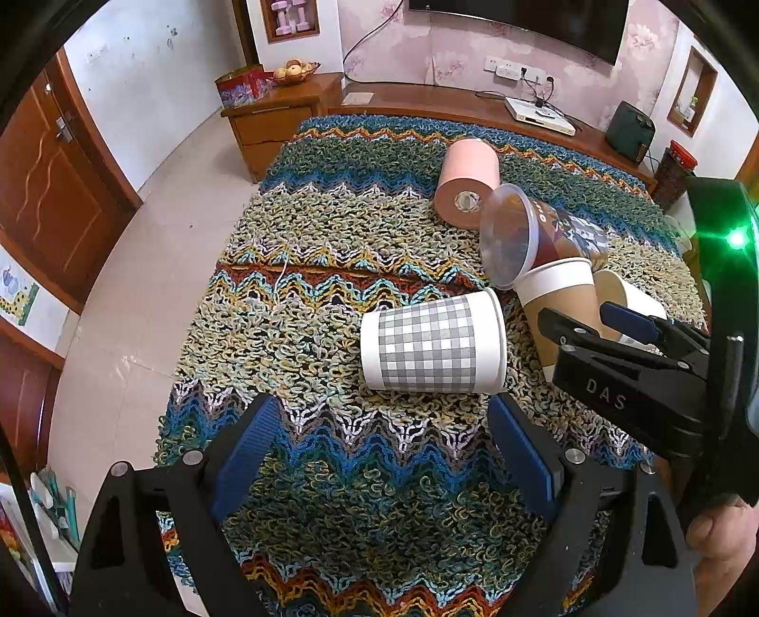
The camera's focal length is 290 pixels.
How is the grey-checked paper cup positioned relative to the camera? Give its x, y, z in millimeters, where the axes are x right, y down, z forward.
(27, 18, 162)
